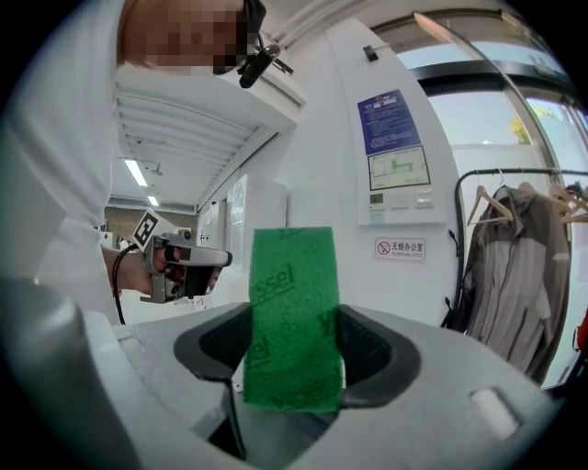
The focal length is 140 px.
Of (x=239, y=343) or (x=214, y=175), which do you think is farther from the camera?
(x=214, y=175)

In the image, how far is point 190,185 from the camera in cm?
308.1

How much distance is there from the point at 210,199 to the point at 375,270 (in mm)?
4271

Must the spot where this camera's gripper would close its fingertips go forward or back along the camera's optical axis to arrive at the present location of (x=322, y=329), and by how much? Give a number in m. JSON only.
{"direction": "back", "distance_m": 0.024}

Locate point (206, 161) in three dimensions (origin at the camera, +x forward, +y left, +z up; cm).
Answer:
(217.5, 166.2, 138.2)

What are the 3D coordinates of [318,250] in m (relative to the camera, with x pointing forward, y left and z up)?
(0.103, -0.018, -0.012)

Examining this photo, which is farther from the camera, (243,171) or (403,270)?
(243,171)

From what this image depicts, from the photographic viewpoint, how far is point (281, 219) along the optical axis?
1.116 meters

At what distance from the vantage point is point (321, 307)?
3.51 inches

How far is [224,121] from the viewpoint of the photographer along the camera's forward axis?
137.6 centimetres

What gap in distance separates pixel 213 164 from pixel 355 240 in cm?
285.3

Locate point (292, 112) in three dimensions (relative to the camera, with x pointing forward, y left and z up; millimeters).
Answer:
(1135, 20, 1234)

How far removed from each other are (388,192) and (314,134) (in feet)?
2.692

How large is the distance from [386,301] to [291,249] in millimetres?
764

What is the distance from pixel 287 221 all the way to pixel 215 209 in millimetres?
739

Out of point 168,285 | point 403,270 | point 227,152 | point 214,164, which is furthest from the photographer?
point 214,164

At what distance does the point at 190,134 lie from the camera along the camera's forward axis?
4.789 ft

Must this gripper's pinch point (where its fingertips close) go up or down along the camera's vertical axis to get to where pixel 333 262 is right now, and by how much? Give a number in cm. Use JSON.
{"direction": "up", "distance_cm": 3.2}

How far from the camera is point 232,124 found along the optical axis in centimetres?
144.8

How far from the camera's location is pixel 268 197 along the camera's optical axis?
1.030 m

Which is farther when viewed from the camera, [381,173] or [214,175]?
[214,175]

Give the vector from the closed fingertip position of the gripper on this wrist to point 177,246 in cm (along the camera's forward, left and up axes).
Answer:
(6.5, 16.8, 3.5)

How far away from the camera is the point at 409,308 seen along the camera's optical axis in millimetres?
509

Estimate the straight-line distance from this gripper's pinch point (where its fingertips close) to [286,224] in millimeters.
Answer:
1097

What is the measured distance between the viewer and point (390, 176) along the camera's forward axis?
59.7 centimetres

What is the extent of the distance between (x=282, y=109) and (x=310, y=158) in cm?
61.4

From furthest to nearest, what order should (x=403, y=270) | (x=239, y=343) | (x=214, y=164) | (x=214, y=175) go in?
(x=214, y=175) → (x=214, y=164) → (x=403, y=270) → (x=239, y=343)
